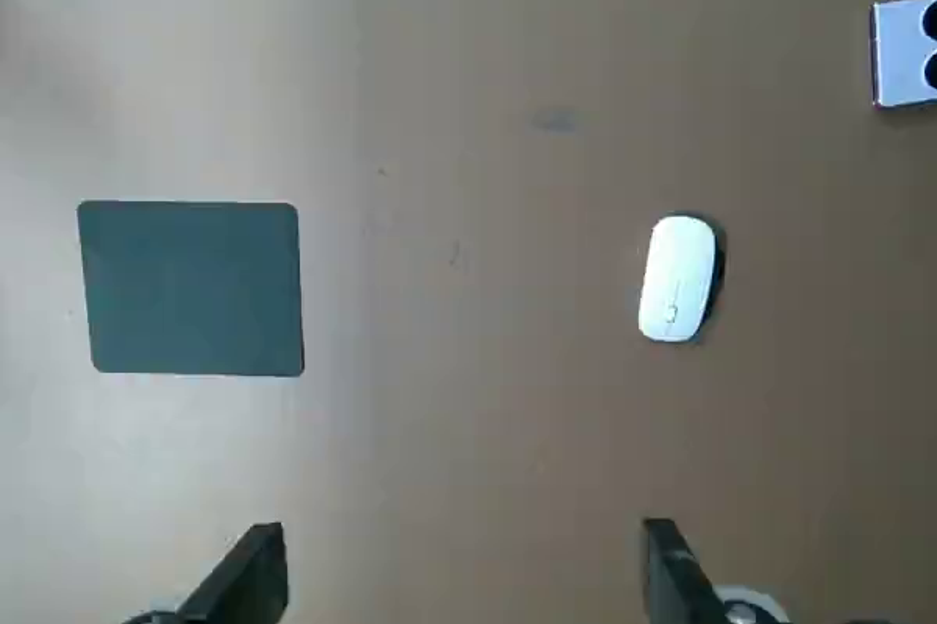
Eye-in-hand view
<question>how far to strafe and how far to raise or lower to aim at the mouse at pixel x=678, y=276
(A) 161 millimetres to the right; 43 millimetres down
(B) 161 millimetres to the left; 43 millimetres up
(C) 161 millimetres to the left; 43 millimetres down
(D) 161 millimetres to the right; 43 millimetres up</question>
<answer>(D) 161 millimetres to the right; 43 millimetres up</answer>
<question>Along the gripper's pointing direction, how far is the fingertip plane from the mouse at pixel x=678, y=276?
(A) 380 millimetres
(B) 258 millimetres</question>
<answer>(A) 380 millimetres</answer>
